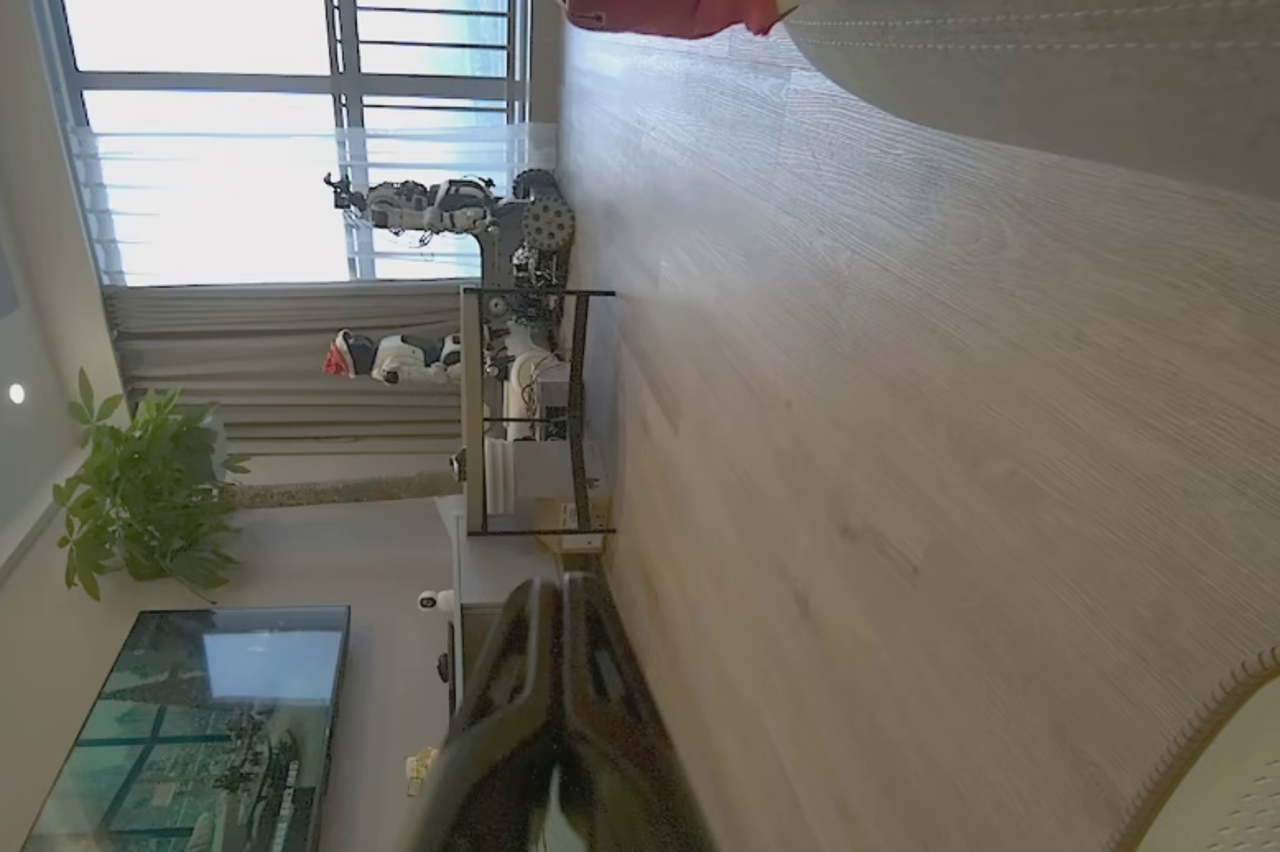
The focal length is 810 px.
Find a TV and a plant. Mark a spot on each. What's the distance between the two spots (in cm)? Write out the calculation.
TV: at (170, 846), depth ≈ 241.9 cm
Plant: at (148, 500), depth ≈ 364.4 cm
Difference in the image plane ≈ 118.4 cm
Depth difference = 364.4 - 241.9 = 122.5 cm
Distance = sqrt(difference in the image plane^2 + depth difference^2) = sqrt(118.4^2 + 122.5^2) = 170.4 cm
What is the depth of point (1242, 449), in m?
0.506
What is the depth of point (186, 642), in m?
3.114
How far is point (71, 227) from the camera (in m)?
3.795
